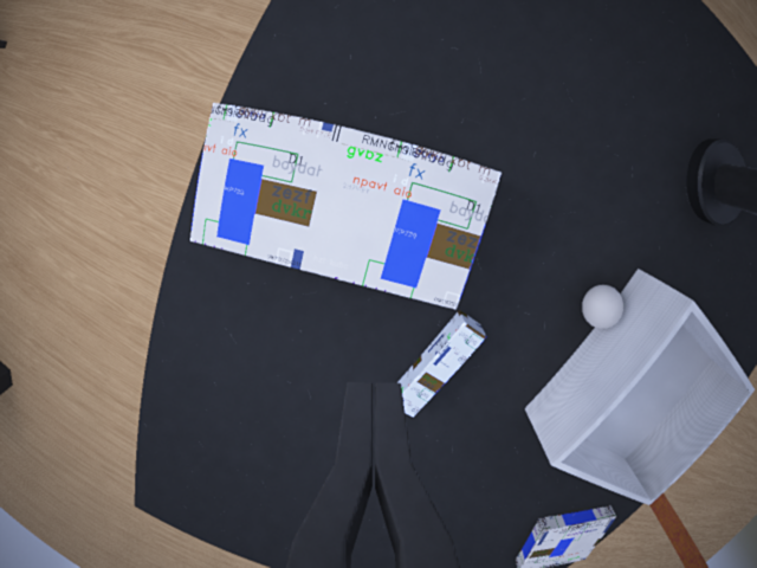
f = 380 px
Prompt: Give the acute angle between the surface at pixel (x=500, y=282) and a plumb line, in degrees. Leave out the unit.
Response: 90

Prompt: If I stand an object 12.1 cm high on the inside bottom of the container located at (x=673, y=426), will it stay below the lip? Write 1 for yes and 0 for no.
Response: 0

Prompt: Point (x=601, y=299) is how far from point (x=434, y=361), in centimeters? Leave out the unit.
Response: 15.7

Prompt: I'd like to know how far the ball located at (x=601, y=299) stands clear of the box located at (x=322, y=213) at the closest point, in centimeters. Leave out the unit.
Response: 12.8

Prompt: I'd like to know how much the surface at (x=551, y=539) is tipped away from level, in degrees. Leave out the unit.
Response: 0

